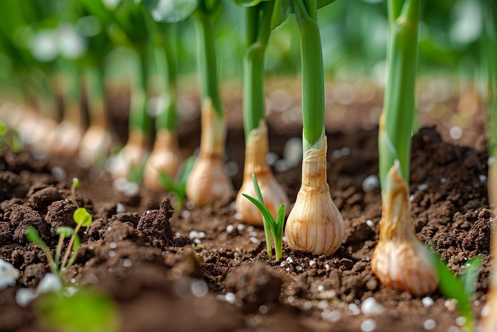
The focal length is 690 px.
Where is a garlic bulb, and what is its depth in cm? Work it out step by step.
Position in the image: (401, 243)
Edge pixels: (395, 161), (412, 294)
Apparent span = √((412 − 395)² + (294 − 161)²) = 134 px
Actual span ≈ 8.2 cm
Depth = focal length × actual span ÷ apparent span = 690 × 8.2 ÷ 134 = 42.2 cm
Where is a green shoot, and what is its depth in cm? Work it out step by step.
Position in the image: (264, 220)
Edge pixels: (253, 173), (271, 257)
Apparent span = √((271 − 253)² + (257 − 173)²) = 86 px
Actual span ≈ 5.8 cm
Depth = focal length × actual span ÷ apparent span = 690 × 5.8 ÷ 86 = 46.5 cm
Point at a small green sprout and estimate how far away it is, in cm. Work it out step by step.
Position in the image: (269, 222)
Edge pixels: (252, 174), (280, 259)
Apparent span = √((280 − 252)² + (259 − 174)²) = 89 px
Actual span ≈ 5.8 cm
Depth = focal length × actual span ÷ apparent span = 690 × 5.8 ÷ 89 = 45.0 cm
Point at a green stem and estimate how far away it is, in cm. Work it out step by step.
Position in the image: (208, 60)
Edge pixels: (201, 10), (219, 117)
Apparent span = √((219 − 201)² + (117 − 10)²) = 109 px
Actual span ≈ 9.2 cm
Depth = focal length × actual span ÷ apparent span = 690 × 9.2 ÷ 109 = 58.2 cm
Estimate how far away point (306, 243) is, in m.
0.46
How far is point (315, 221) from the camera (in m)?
0.45
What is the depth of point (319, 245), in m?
0.46
